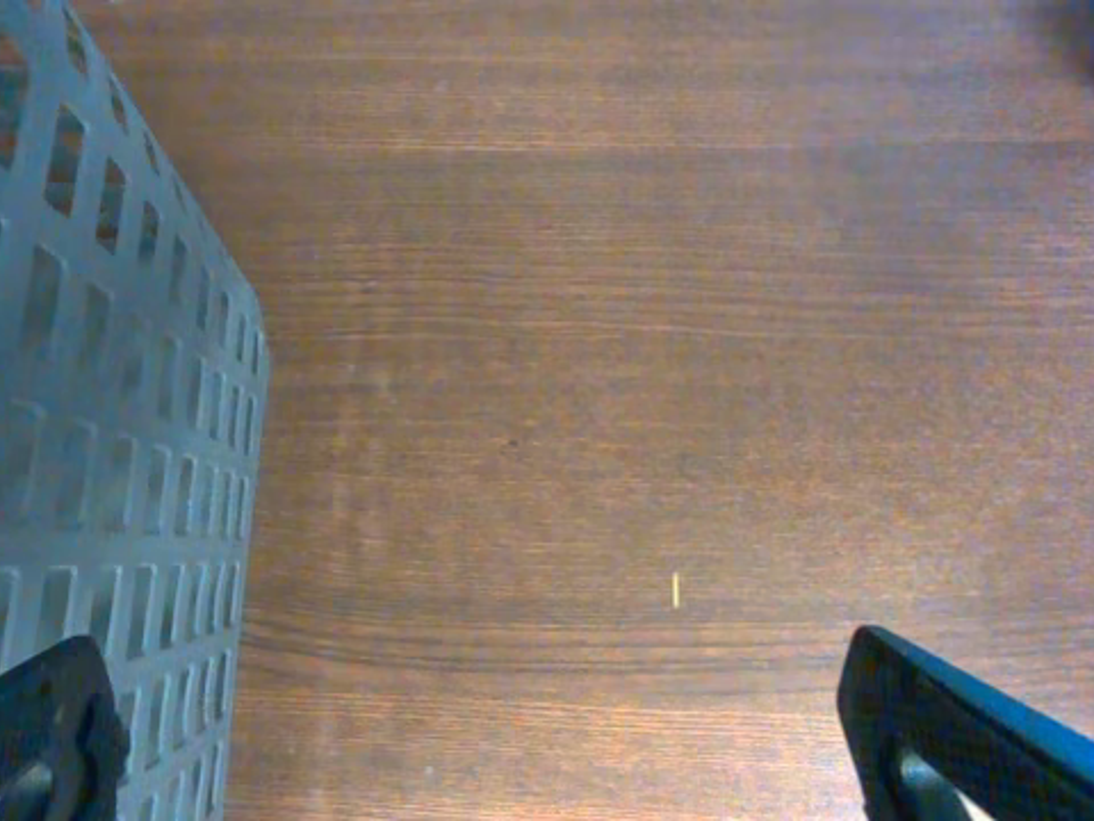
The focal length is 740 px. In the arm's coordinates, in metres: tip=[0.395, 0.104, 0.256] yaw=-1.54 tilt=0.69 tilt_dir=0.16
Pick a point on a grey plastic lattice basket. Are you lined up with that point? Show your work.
Grey plastic lattice basket: at (39, 525)
Going straight down, the gripper lands at: (536, 611)
Offset right in the image: about -0.108 m
Offset up in the image: about 0.023 m
Image right, in the arm's axes = (cos(yaw), sin(yaw)) = (cos(-1.54), sin(-1.54)) = (0.031, -1.000)
Image up, in the arm's axes = (-sin(yaw), cos(yaw)) = (1.000, 0.031)
Move = offset right * image right + offset up * image up = -0.108 * (0.031, -1.000) + 0.023 * (1.000, 0.031) = (0.020, 0.109) m
Target = tip + move = (0.395, 0.104) + (0.020, 0.109) = (0.415, 0.213) m
Length of the move = sqrt(0.020^2 + 0.109^2) = 0.111 m
Lined up (within 0.02 m)? 0.111 >= 0.02, so no
